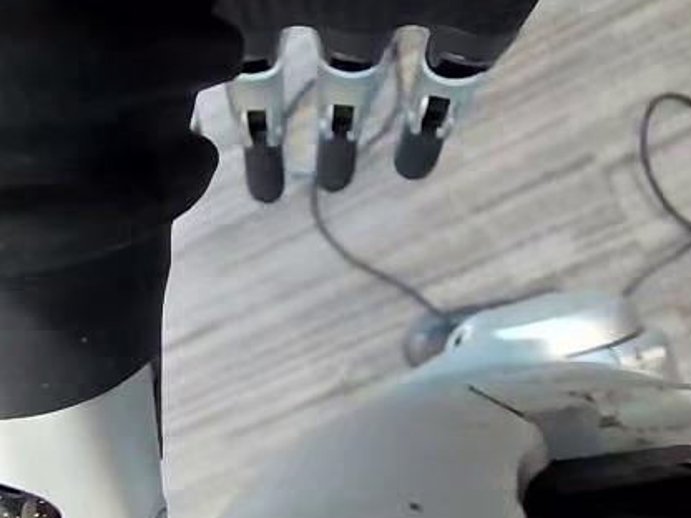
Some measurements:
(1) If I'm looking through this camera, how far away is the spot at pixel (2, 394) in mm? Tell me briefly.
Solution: Looks like 71 mm.
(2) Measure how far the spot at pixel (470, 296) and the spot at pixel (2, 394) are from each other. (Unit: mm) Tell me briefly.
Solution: The distance is about 519 mm.
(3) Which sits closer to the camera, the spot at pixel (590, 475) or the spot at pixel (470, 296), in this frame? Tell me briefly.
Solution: Pretty sure it's the spot at pixel (590, 475).
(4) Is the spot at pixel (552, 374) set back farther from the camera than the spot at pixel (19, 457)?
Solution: yep
